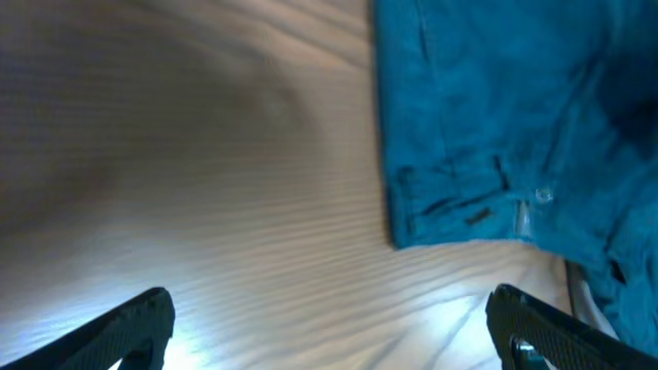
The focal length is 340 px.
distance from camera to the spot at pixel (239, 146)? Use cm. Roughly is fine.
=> I'd estimate 17 centimeters.
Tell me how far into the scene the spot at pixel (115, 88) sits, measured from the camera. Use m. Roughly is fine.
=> Depth: 0.14 meters.
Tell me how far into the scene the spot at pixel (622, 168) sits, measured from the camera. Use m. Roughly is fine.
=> Somewhere near 0.37 meters.
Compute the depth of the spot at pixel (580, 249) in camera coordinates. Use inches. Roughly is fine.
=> I'd say 14 inches.
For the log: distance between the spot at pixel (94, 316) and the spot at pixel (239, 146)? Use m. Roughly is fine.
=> That's roughly 0.09 meters.
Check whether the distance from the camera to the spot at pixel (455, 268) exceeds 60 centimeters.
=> No
